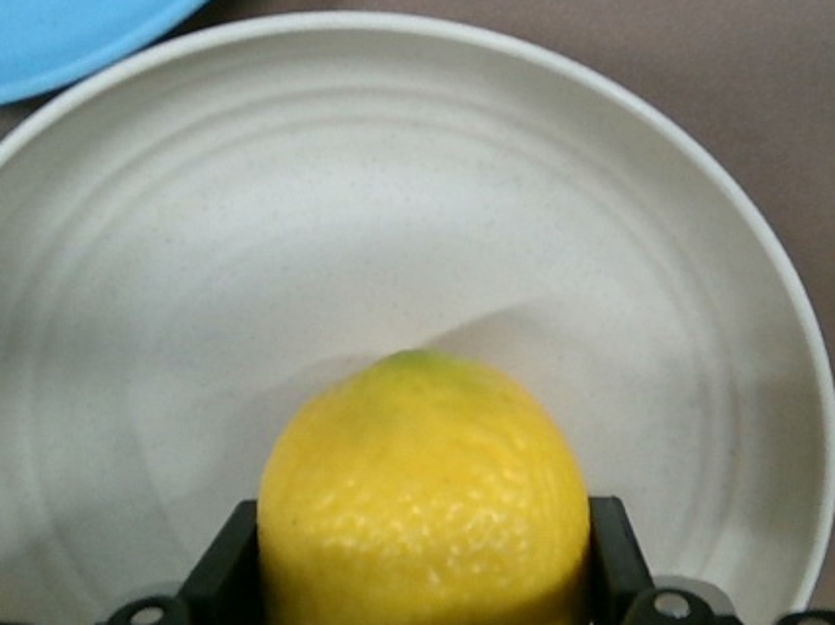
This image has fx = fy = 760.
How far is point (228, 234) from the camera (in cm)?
15.1
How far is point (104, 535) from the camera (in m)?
0.169
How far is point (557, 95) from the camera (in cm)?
14.2
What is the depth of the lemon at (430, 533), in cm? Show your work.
Physical span ≈ 5.7 cm
Edges: (259, 533), (587, 533)
Apparent span = 587 - 259 = 328 px
Distance = focal length * physical span / apparent span = 760 * 5.7 / 328 = 13.2 cm
